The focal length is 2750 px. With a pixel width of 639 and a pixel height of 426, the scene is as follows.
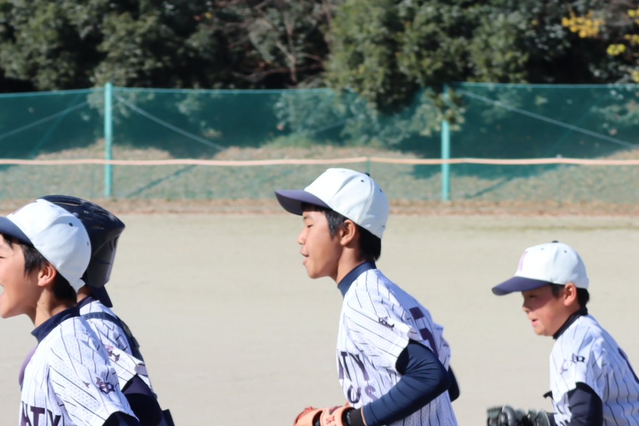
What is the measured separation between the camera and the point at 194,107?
54458 millimetres

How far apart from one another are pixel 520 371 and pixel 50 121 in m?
30.0

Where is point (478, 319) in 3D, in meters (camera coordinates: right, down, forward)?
(1.85, 1.24, 31.99)

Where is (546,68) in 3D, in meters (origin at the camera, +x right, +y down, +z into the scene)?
(4.69, -2.98, 56.79)

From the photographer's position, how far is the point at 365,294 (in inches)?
371

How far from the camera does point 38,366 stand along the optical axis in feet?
26.4

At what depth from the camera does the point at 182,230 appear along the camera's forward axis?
1821 inches

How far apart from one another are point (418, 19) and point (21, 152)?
8363 mm

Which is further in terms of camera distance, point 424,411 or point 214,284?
point 214,284

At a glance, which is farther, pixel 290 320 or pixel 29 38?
pixel 29 38

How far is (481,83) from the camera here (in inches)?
2067

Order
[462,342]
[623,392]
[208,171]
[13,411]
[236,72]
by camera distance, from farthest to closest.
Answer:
[236,72]
[208,171]
[462,342]
[13,411]
[623,392]

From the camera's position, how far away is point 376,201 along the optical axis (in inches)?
383

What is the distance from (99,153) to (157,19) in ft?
16.9

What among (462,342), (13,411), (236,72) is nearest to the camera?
(13,411)

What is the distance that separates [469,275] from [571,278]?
2733cm

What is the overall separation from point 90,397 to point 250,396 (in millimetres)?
16156

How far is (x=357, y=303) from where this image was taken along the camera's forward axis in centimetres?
941

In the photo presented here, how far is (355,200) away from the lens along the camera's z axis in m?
9.60

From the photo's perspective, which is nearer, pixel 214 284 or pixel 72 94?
pixel 214 284

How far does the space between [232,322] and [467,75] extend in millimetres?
22499

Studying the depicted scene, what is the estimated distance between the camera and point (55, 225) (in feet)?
27.0

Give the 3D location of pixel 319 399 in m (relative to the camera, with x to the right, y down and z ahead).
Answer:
(0.00, 1.62, 23.90)
